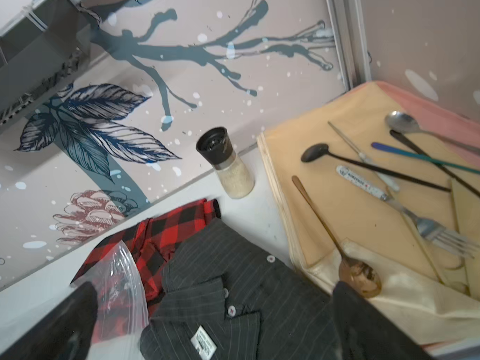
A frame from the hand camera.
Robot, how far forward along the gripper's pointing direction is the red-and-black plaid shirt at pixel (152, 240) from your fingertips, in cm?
Approximately 30.1 centimetres
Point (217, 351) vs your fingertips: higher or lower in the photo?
Lower
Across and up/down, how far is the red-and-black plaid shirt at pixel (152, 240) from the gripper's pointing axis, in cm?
11.9 centimetres to the left and 26.8 centimetres down
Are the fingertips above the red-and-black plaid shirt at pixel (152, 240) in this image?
No
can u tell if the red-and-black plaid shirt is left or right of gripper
Left
